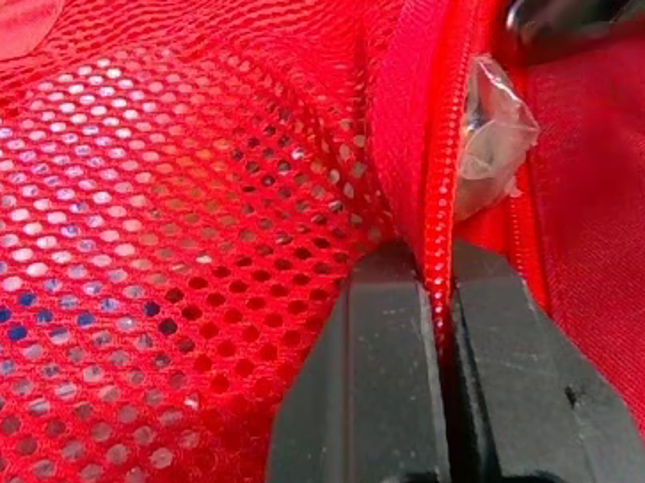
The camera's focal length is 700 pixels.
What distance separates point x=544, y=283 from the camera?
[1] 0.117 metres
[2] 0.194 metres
[1] 0.117 metres
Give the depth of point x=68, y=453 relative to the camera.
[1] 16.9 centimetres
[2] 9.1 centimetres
[2] 9.1 centimetres
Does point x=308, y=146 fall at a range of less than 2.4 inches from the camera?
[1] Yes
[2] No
[2] No
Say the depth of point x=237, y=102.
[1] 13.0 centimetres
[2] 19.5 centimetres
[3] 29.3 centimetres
[1] 13.0 centimetres
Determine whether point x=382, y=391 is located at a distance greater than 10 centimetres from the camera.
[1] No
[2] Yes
[1] No
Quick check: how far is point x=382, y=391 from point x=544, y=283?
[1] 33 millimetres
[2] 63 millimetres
[2] 63 millimetres
